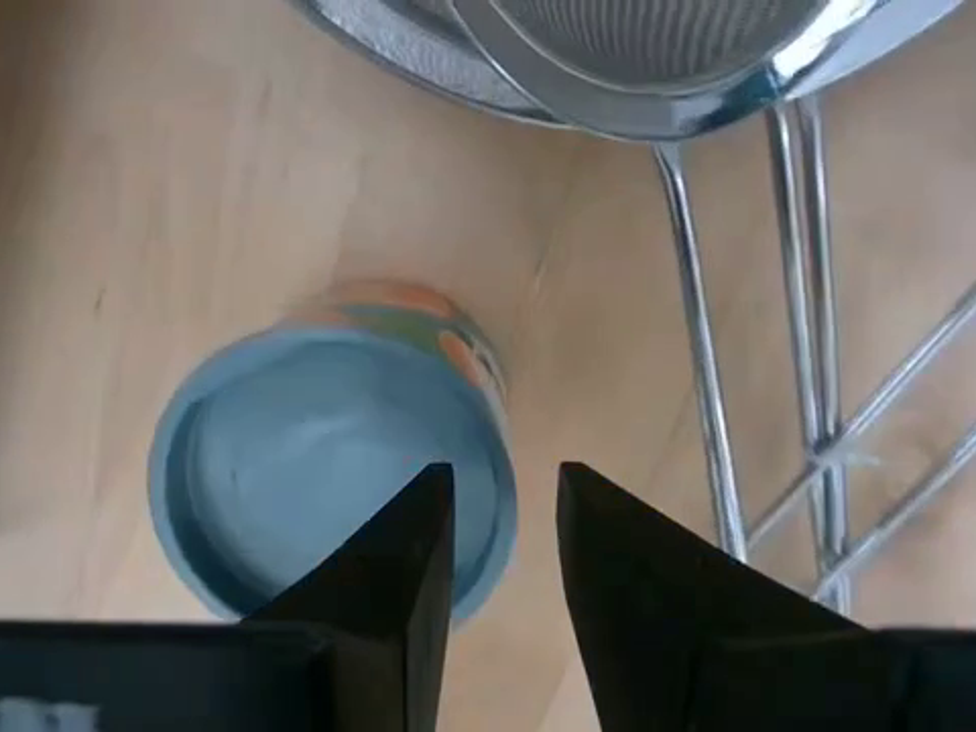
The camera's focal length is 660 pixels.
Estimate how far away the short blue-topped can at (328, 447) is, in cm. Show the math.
Actual size ≈ 5.9 cm
Opposite edges: (152, 442), (508, 454)
Size in pixels = √((508 - 152)² + (454 - 442)²) = 356 px
Distance = focal length × actual size / size in pixels = 660 × 5.9 / 356 = 10.9 cm
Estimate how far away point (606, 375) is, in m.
0.162
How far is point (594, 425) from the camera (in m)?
0.165
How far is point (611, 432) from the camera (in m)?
0.165
